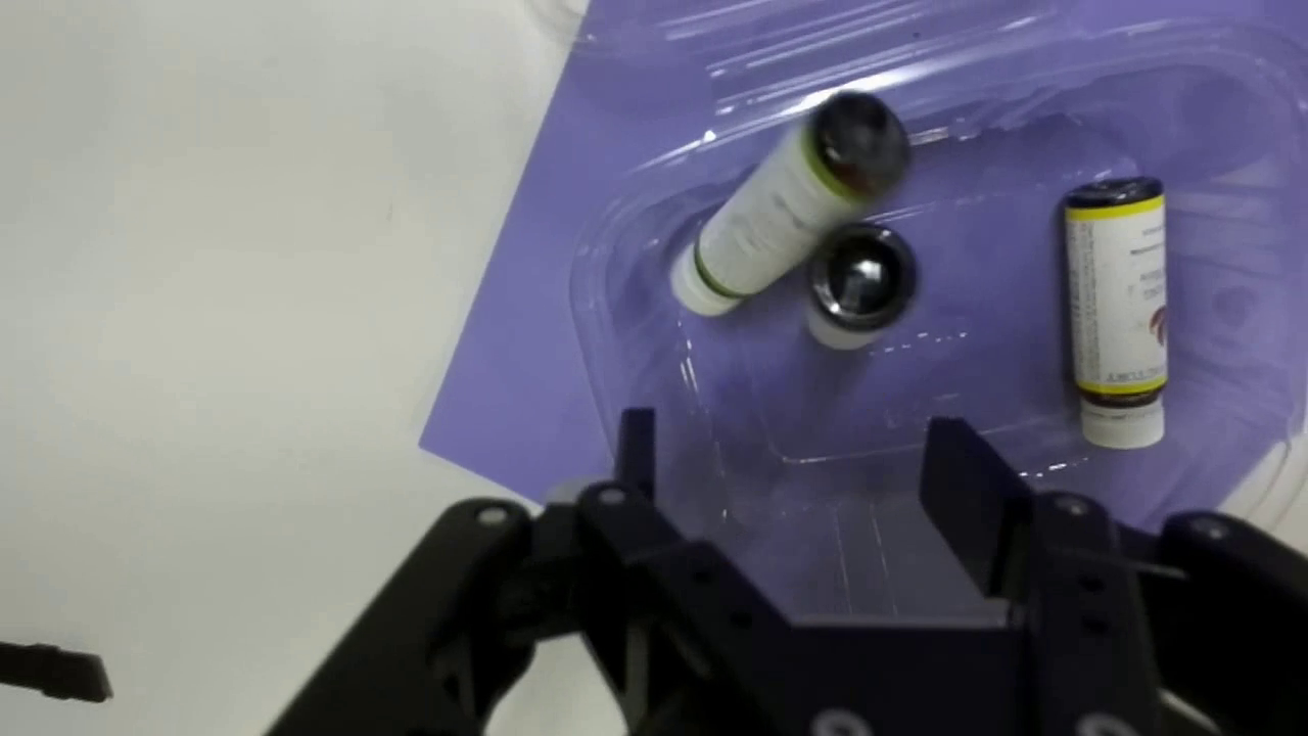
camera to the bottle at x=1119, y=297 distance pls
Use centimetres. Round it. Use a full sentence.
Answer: The bottle at x=1119, y=297 has a depth from the camera of 21cm.
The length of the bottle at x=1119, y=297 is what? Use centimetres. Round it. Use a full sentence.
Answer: Measured along its longest side, the bottle at x=1119, y=297 is about 8cm.
